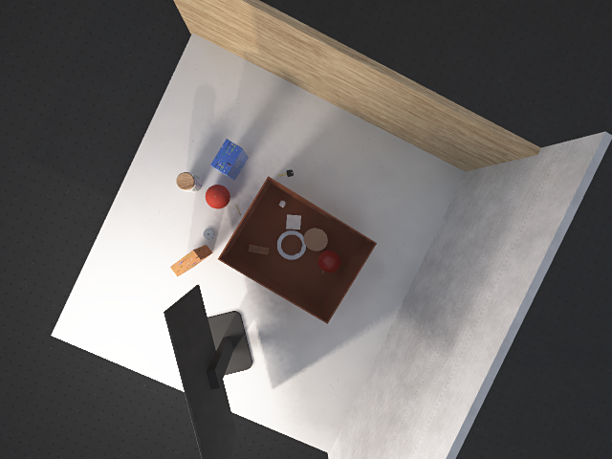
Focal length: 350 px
the box at 190,260 depth from viewpoint = 1.06 m
the coaster at 316,239 camera distance = 1.21 m
the surface at 165,337 minus the monitor at 207,368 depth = 0.25 m
